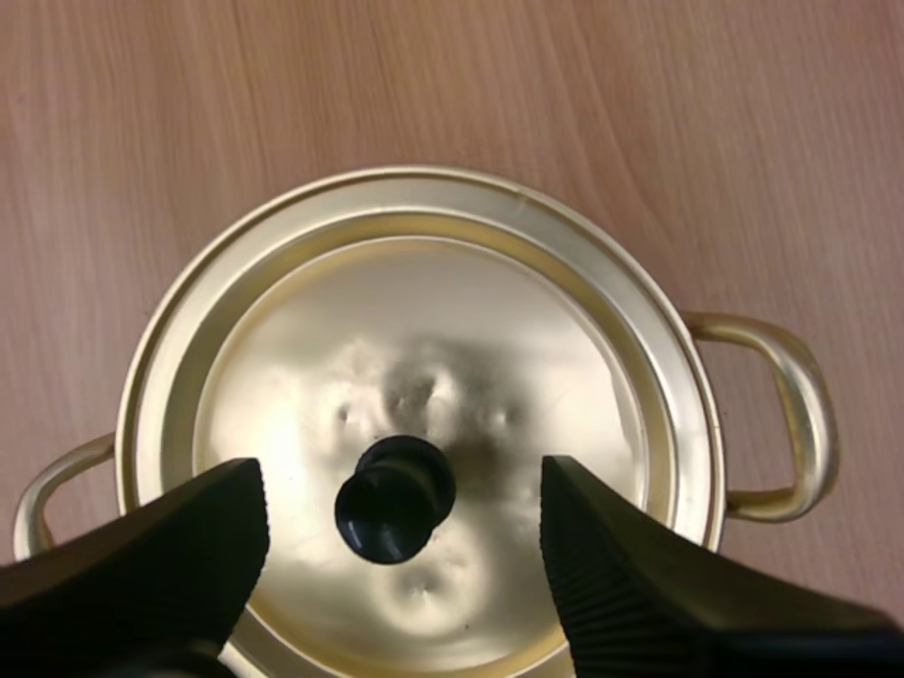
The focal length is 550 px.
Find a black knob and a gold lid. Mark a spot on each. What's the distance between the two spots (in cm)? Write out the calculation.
Black knob: at (397, 497), depth ≈ 12.5 cm
Gold lid: at (425, 325), depth ≈ 16.0 cm
Offset across the image ≈ 4.0 cm
Depth offset = 16.0 − 12.5 = 3.5 cm
Total distance = √(offset across the image² + depth offset²) = √(4.0² + 3.5²) = 5.3 cm
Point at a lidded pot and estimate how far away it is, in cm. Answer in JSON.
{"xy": [791, 410], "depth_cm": 12.3}
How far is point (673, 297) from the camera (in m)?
0.21
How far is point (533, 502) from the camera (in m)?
0.16
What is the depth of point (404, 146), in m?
0.22
